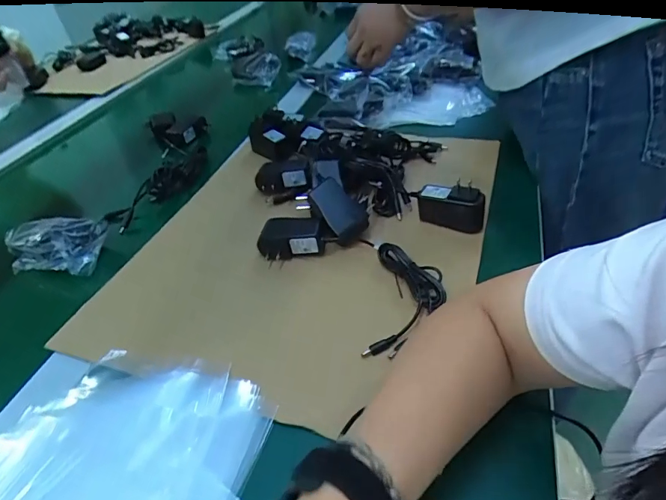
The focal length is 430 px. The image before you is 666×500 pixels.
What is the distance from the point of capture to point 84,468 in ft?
1.078

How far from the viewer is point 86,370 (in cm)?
40.3

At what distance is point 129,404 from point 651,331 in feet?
1.231

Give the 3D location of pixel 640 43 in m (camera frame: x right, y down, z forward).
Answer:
(0.299, -0.201, 0.420)

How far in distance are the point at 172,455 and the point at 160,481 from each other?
20 millimetres

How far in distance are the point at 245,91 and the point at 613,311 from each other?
36.95 inches

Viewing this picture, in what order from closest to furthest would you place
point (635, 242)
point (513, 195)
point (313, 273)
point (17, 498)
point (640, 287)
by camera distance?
point (640, 287)
point (635, 242)
point (17, 498)
point (313, 273)
point (513, 195)

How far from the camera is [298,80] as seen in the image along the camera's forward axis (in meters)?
0.894

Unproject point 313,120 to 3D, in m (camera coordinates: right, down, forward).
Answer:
(-0.034, -0.228, 0.763)

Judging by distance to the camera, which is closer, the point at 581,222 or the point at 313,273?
the point at 313,273

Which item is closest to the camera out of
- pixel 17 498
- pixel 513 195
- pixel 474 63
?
pixel 17 498

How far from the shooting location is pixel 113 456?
33.4 cm

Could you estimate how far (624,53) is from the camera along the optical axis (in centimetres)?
42.9

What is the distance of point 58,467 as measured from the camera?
1.090 ft

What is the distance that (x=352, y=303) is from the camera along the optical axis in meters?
0.455

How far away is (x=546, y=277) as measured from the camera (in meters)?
0.266

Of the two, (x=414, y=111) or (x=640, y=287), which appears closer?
(x=640, y=287)

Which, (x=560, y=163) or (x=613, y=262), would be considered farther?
(x=560, y=163)

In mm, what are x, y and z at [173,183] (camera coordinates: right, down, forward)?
(-243, -103, 661)

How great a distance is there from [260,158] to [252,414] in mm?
411

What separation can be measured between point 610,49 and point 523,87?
0.102 meters

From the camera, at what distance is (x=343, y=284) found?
47.3 cm

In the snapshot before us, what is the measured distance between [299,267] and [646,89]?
402 millimetres
